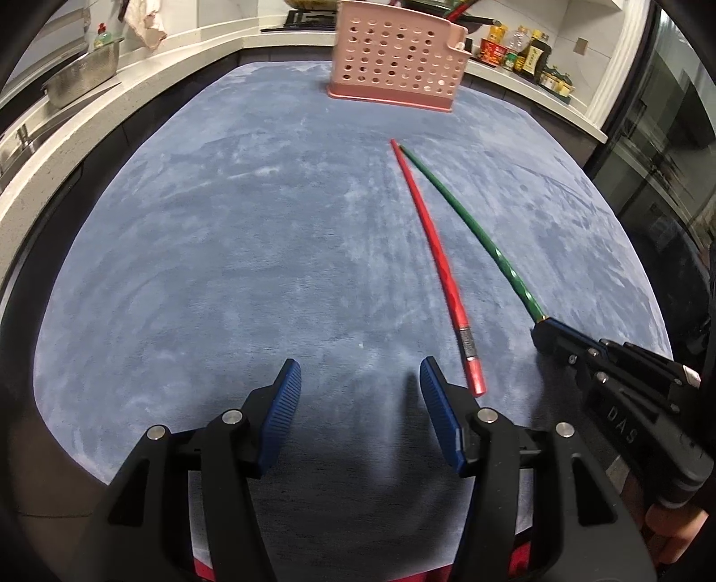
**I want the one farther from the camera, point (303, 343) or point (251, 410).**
Probably point (303, 343).

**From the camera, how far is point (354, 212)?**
The depth is 7.3 inches.

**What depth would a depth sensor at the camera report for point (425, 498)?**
4.0 inches, roughly.

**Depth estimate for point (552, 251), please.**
About 7.9 inches.

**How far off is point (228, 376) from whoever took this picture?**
About 4.7 inches from the camera.

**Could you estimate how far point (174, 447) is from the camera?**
Roughly 2.4 inches from the viewpoint.

